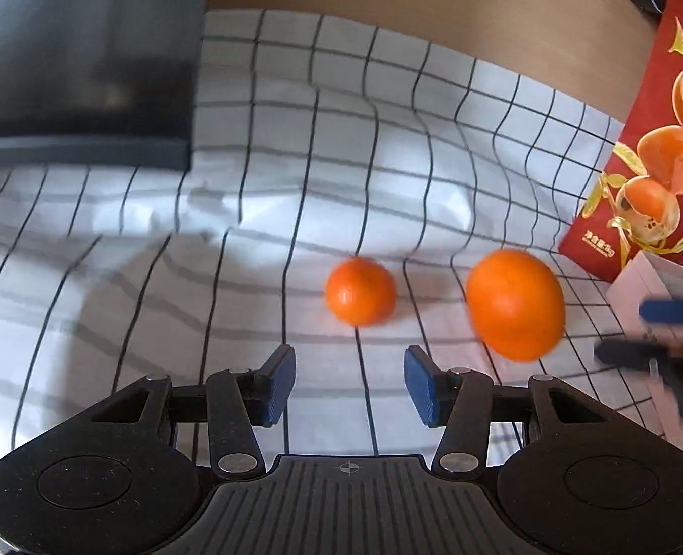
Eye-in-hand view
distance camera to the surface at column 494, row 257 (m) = 0.242
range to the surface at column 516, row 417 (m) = 0.087
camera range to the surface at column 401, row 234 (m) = 0.282
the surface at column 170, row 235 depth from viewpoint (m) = 0.230
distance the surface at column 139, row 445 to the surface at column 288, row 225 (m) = 0.211
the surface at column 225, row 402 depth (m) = 0.083
